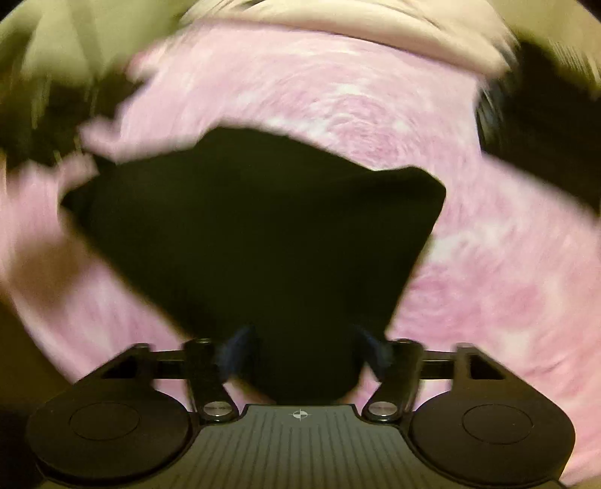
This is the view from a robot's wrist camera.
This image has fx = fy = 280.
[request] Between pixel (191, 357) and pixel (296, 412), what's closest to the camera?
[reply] pixel (296, 412)
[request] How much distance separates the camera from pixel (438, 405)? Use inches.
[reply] 2.2 inches
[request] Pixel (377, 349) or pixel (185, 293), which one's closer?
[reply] pixel (377, 349)
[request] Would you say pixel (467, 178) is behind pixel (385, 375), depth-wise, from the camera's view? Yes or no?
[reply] yes
